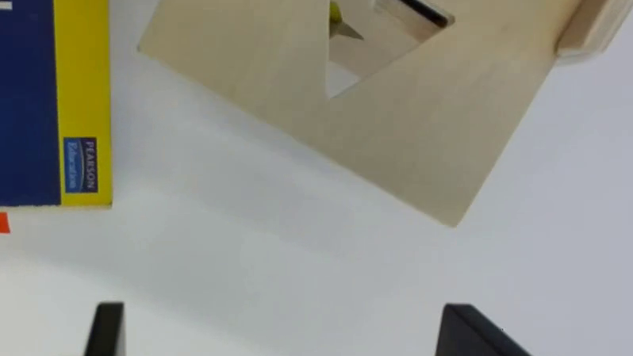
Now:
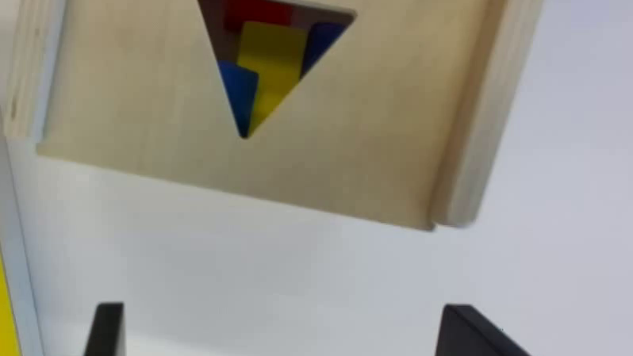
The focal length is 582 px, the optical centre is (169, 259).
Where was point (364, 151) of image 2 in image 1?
out of view
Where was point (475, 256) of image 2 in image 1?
[529, 114]
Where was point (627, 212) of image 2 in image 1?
out of view
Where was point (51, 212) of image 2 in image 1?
out of view
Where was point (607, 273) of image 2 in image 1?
[628, 149]
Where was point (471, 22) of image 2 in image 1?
out of view
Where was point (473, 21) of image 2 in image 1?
out of view
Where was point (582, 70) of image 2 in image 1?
out of view
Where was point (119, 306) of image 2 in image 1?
on the gripper
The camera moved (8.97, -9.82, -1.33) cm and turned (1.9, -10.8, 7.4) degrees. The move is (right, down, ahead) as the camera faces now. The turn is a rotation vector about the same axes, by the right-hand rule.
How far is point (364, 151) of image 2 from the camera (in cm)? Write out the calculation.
Match in image 1: out of view, so can't triangulate
Estimated depth ~ 18.0 cm
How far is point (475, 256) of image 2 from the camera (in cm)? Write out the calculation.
Match in image 1: (529, 114)
Lens distortion: small
With the camera's turn undone = (529, 114) rotated by (-1.9, 10.8, -7.4) degrees = (673, 55)
Disparity in y = 55 - 256 = -201 px
Pixels from centre = 55 - 259 = -204 px
Depth = (focal length * move down - pixels from centre * move ahead) / disparity = (582 * (-9.82) - (-204) * (-1.33)) / (-201) = (-5715.24 - 271.32) / (-201) = -5986.56 / (-201) = 29.8 cm
